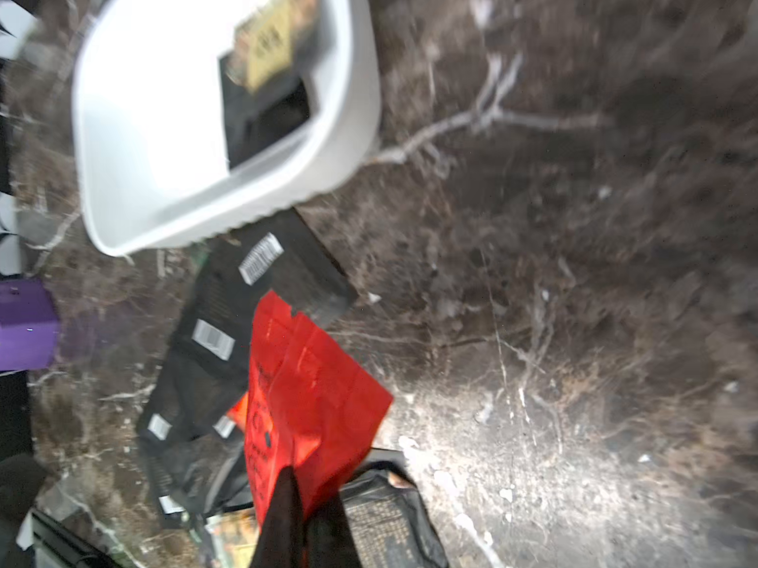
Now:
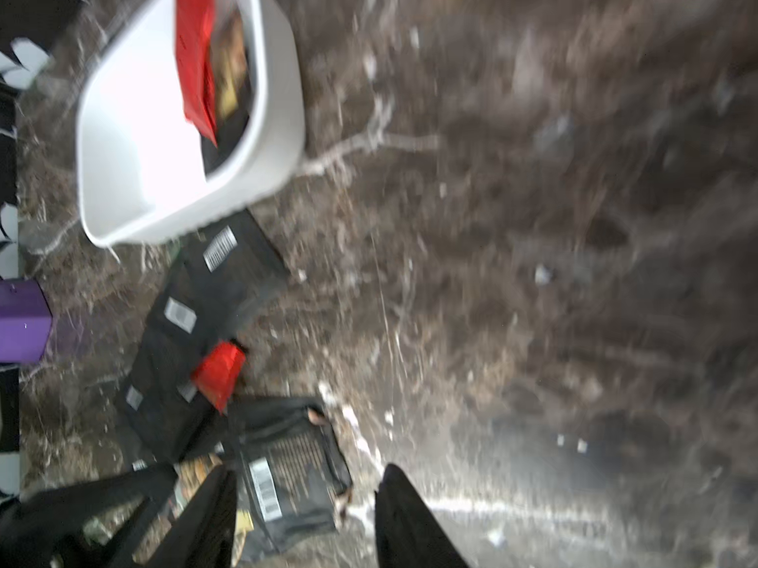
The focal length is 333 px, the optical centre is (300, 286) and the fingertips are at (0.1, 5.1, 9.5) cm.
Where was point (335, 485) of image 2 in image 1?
[426, 566]
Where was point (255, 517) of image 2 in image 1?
out of view
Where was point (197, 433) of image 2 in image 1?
[237, 476]
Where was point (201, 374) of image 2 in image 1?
[240, 412]
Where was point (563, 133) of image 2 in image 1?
out of view
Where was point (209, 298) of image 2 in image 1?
[249, 319]
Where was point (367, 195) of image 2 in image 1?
[474, 193]
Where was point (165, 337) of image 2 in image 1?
[194, 364]
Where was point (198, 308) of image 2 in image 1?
[235, 330]
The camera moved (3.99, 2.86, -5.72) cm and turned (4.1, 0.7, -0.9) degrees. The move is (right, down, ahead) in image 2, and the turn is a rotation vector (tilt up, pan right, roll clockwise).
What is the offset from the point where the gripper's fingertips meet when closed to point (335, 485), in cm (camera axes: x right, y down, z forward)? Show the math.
Same point in image 1: (426, 566)
Lens distortion: small
With the camera's turn undone = (426, 566) rotated by (-4.1, -0.7, 0.9) degrees = (425, 610)
Parallax in y = 610 - 485 = 125 px
Pixels from centre = 610 - 286 = 324 px
Depth = (focal length * move down - pixels from centre * move ahead) / parallax = (333 * 2.86 - 324 * (-5.72)) / 125 = (952.38 - (-1853.28)) / 125 = 2805.66 / 125 = 22.4 cm
Right of the camera ≈ 2.4 cm
Down from the camera ≈ 12.5 cm
From the fingertips = (right, down, depth) - fingertips = (2.4, 12.5, 22.4) - (0.1, 5.1, 9.5) = (2.3, 7.4, 12.9) cm
Between the fingers? no
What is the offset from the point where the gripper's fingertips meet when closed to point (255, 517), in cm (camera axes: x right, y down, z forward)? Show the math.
Same point in image 1: out of view, so can't triangulate
Depth by eye ≈ 25.8 cm
Right of the camera ≈ -3.5 cm
Down from the camera ≈ 16.8 cm
From the fingertips = (right, down, depth) - fingertips = (-3.5, 16.8, 25.8) - (0.1, 5.1, 9.5) = (-3.6, 11.7, 16.3) cm
Between the fingers? no
